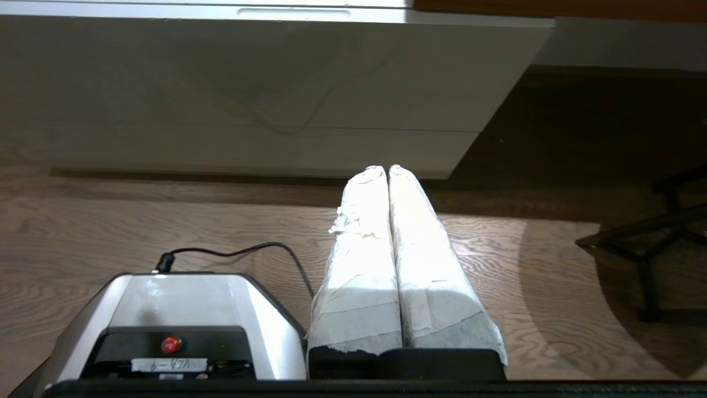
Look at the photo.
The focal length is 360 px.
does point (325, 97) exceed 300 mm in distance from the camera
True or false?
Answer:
True.
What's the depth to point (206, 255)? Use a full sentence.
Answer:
Point (206, 255) is at a depth of 886 mm.
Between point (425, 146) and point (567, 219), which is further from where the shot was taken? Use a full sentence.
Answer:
Given point (567, 219) and point (425, 146), the farther one from the lens is point (567, 219).
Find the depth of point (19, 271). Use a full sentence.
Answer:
The distance from the camera to point (19, 271) is 903 mm.
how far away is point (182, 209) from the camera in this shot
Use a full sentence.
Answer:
Along the camera's viewing axis, point (182, 209) is 923 mm out.
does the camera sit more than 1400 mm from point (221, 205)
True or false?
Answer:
False.
